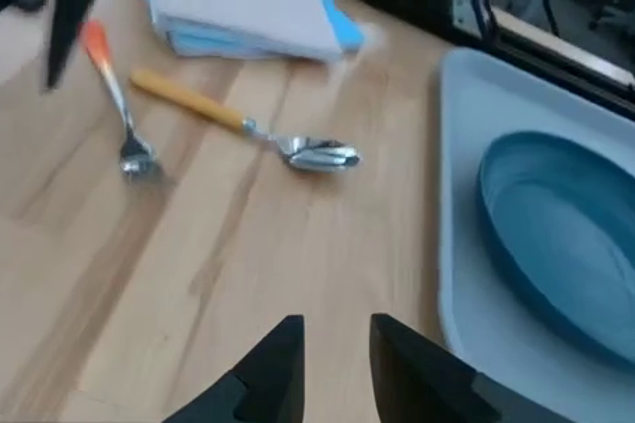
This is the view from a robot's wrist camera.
Input: How far must you still advance to be level with the fork? [m] Return JSON.
Output: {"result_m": 0.208}
Input: Is the fork leftward or rightward of the gripper? Return JSON.
Output: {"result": "left"}
Input: whats the distance gripper tips -> the spoon at (312, 154)
[m] Return JSON.
Output: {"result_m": 0.252}
